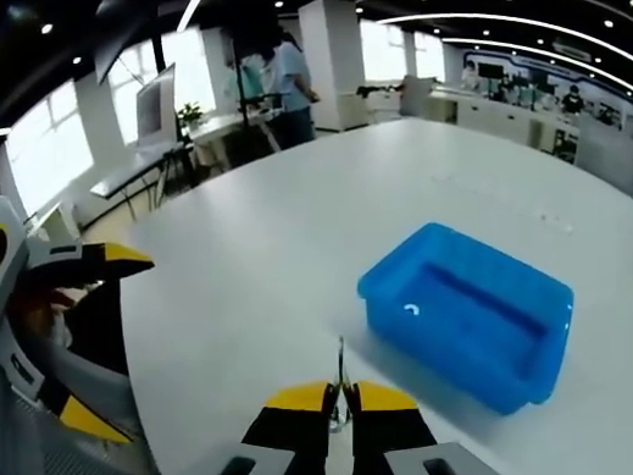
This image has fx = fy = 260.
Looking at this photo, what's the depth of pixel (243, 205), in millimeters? approximately 471 mm
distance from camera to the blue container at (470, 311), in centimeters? approximately 20.7 cm
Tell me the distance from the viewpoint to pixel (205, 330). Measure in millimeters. approximately 243 mm
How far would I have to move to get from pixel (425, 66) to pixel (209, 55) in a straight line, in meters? approximately 4.333 m
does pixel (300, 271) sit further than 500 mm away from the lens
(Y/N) N
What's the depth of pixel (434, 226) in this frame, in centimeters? approximately 24.2 cm
